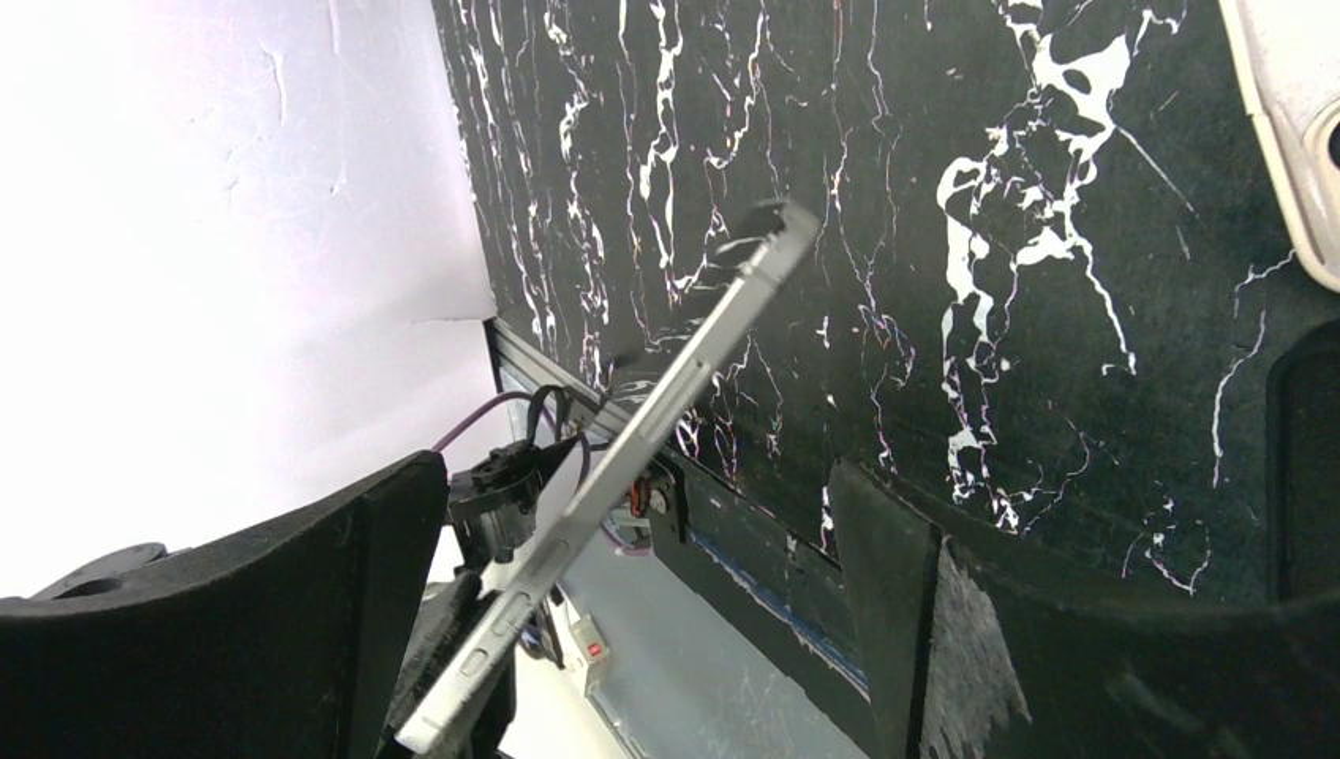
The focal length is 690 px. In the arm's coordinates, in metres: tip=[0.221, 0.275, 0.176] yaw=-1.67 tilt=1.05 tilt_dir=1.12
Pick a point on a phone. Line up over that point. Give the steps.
Phone: at (784, 244)
Spot straight below the gripper: (1061, 302)
Gap right in the image ≈ 0.014 m (measured parallel to the ground, though from here the point appears left of the landing spot)
Gap up in the image ≈ 0.050 m
Image right, in the arm's axes = (cos(yaw), sin(yaw)) = (cos(-1.67), sin(-1.67)) = (-0.099, -0.995)
Image up, in the arm's axes = (-sin(yaw), cos(yaw)) = (0.995, -0.099)
Move = gap right · image right + gap up · image up = 0.014 · (-0.099, -0.995) + 0.050 · (0.995, -0.099) = (0.048, -0.019) m
New position = tip + move = (0.221, 0.275) + (0.048, -0.019) = (0.269, 0.256) m
Distance to move = √(0.048² + (-0.019)²) = 0.052 m
Lined up to begin with (within 0.02 m)? 0.052 ≥ 0.02, so no
